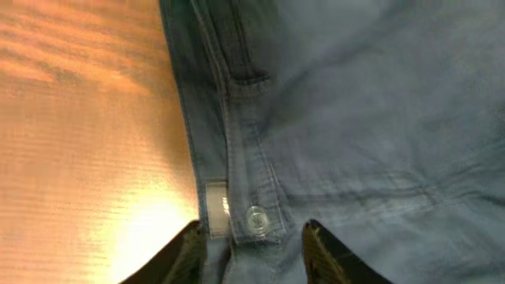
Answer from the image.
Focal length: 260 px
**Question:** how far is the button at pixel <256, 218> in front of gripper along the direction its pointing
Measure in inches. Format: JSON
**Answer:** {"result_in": 3.1}

